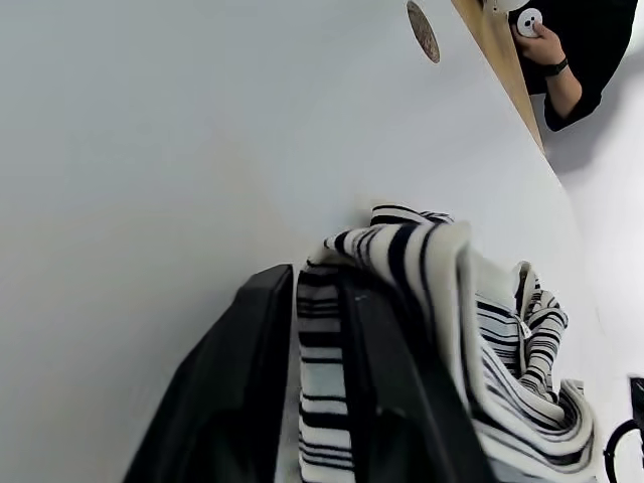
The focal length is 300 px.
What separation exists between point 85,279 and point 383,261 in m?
0.07

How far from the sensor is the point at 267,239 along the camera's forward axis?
0.10m

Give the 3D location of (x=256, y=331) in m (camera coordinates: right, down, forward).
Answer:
(-0.014, 0.015, 0.063)

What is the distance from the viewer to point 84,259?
0.07m

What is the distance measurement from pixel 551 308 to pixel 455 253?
204 mm

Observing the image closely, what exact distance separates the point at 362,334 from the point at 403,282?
0.02 metres

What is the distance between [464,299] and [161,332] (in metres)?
0.08

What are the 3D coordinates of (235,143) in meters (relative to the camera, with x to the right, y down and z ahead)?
(-0.031, -0.040, 0.106)

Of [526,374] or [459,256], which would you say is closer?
[459,256]

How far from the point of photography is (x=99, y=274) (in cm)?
7.5

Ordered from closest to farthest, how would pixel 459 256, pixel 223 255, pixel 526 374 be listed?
pixel 459 256
pixel 223 255
pixel 526 374

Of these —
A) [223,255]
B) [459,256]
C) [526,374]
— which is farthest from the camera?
[526,374]

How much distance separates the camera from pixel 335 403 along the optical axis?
0.10 m

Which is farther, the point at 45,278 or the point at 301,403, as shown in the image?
the point at 301,403

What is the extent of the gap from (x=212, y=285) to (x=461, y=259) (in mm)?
67

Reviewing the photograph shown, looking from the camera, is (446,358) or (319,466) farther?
(319,466)

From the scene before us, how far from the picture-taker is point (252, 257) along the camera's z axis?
99 millimetres

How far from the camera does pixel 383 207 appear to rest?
15.4cm

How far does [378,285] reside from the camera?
74 millimetres

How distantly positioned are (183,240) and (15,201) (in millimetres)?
36

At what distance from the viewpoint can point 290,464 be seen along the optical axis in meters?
0.10

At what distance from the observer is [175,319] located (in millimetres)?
83

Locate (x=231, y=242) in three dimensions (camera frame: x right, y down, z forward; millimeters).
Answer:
(-29, -6, 96)
